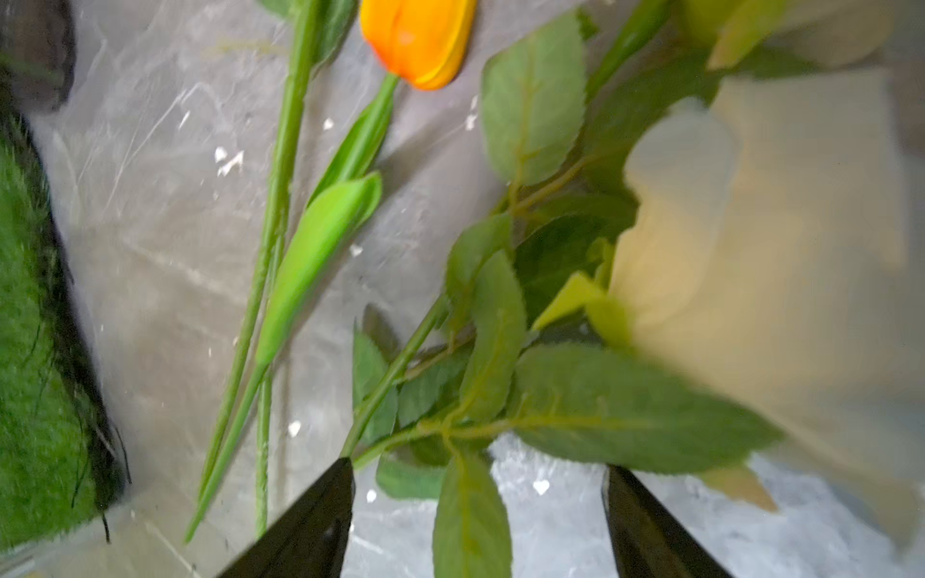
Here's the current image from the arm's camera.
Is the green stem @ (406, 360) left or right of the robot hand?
Left, as far as I can tell.

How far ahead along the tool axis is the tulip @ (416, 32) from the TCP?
Close to 6.7 cm.

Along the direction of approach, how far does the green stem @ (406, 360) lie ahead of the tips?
4.5 cm forward.

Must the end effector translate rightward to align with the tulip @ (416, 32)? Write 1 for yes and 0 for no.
0

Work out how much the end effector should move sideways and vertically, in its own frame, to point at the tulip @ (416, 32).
It's 2.0 cm left and 11.1 cm up.

